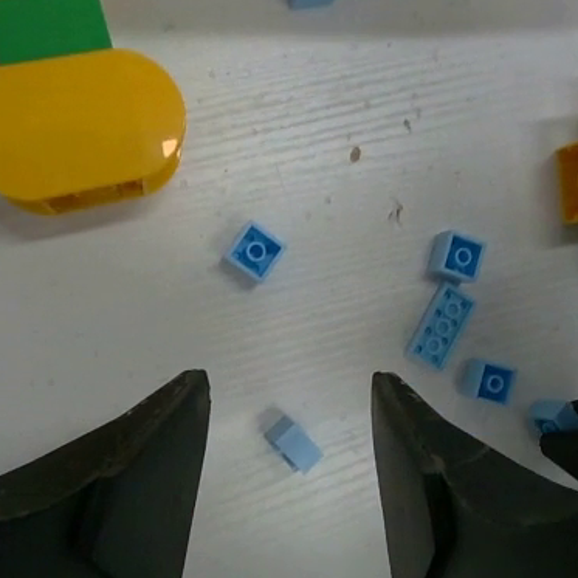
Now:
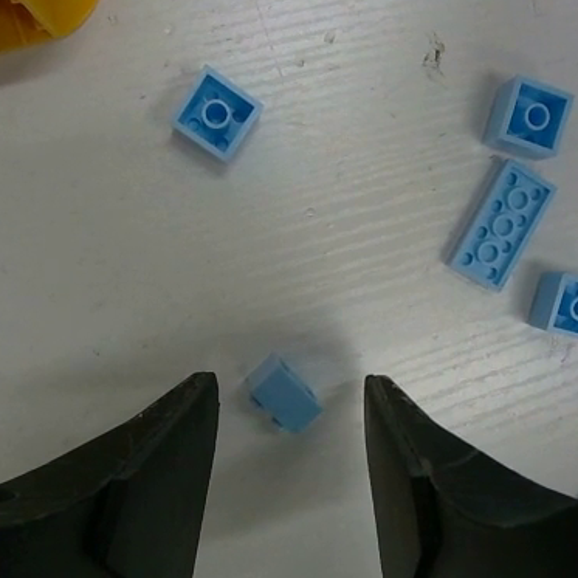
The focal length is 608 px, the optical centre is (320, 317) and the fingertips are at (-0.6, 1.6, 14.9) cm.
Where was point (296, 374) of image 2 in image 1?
[303, 428]
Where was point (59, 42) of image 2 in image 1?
[146, 197]
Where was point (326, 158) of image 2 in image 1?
[324, 280]
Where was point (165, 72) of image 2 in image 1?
[217, 219]
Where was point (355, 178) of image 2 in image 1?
[343, 294]
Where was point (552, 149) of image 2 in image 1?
[473, 277]
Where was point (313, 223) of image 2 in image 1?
[315, 324]
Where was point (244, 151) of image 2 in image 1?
[271, 275]
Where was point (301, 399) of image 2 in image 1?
[310, 445]
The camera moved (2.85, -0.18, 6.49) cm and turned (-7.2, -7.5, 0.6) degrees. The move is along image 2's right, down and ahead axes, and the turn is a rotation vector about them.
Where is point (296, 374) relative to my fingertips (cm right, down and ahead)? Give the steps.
Match in image 1: (303, 428)
Lens distortion: small
Without the rotation = (303, 428) rotated by (7.2, 7.5, -0.6) degrees = (383, 350)
Shift in x = 383 - 296 = 87 px
Pixels from centre = 383 - 320 = 63 px
Depth = (focal length × move right - pixels from centre × move ahead) / shift = (608 × 2.85 - 63 × 6.49) / 87 = (1732.8 - 408.87) / 87 = 1323.93 / 87 = 15.2 cm
Right of the camera = (x - centre x) × depth / focal length = (296 - 320) × 15.2 / 608 = -0.6 cm
Down from the camera = (y - centre y) × depth / focal length = (374 - 317) × 15.2 / 608 = 1.4 cm
From the fingertips = (right, down, depth) - fingertips = (-0.6, 1.4, 15.2) - (-0.6, 1.6, 14.9) = (0.0, -0.2, 0.3) cm
Between the fingers? yes
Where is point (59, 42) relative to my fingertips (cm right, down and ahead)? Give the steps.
Match in image 1: (146, 197)
Lens distortion: small
Without the rotation = (146, 197) rotated by (7.2, 7.5, -0.6) degrees = (224, 121)
Shift in x = 224 - 59 = 165 px
Pixels from centre = 224 - 320 = -96 px
Depth = (focal length × move right - pixels from centre × move ahead) / shift = (608 × 2.85 - (-96) × 6.49) / 165 = (1732.8 - (-623.04)) / 165 = 2355.84 / 165 = 14.3 cm
Right of the camera = (x - centre x) × depth / focal length = (59 - 320) × 14.3 / 608 = -6.1 cm
Down from the camera = (y - centre y) × depth / focal length = (42 - 317) × 14.3 / 608 = -6.5 cm
From the fingertips = (right, down, depth) - fingertips = (-6.1, -6.5, 14.3) - (-0.6, 1.6, 14.9) = (-5.5, -8.1, -0.6) cm
Between the fingers? no
